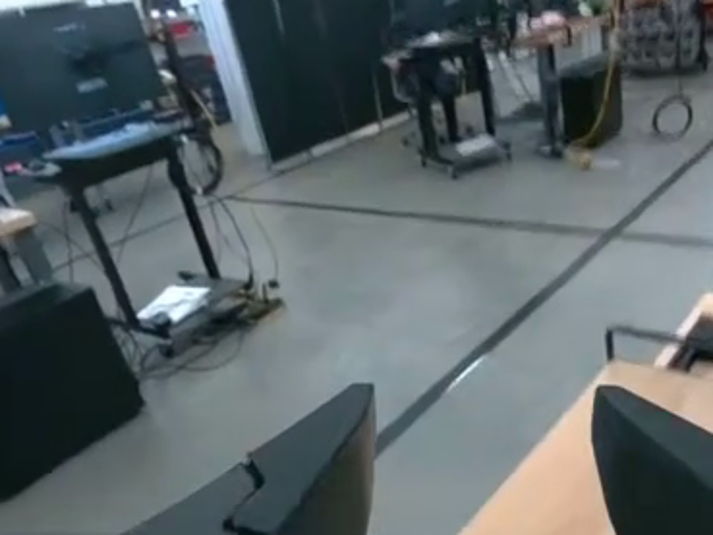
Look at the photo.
1. What's the distance to point 250,356 from the camera position? Use a full sentence.
From the viewpoint of this photo, point 250,356 is 284 centimetres away.
2. Given point 505,236 and point 648,0, return the one farther from the camera. Use a full sentence.
Depth comparison of point 505,236 and point 648,0: the farther is point 648,0.
3. am i right that point 679,238 is further from camera than point 553,155
(Y/N)
N
4. Say the depth of point 516,161. Use a full sentence.
As far as I can tell, point 516,161 is 461 centimetres from the camera.
5. Point 250,356 and point 505,236: distance? Tell me briefly.
Point 250,356 and point 505,236 sit about 151 centimetres from each other.
6. If I'm looking through this camera, how far away is point 487,194? Tell me briefly.
Point 487,194 appears at a camera distance of 408 centimetres.
7. Estimate the true distance between point 648,0 and point 553,155. Use a full sentence.
Measured point to point, point 648,0 and point 553,155 are 166 centimetres apart.
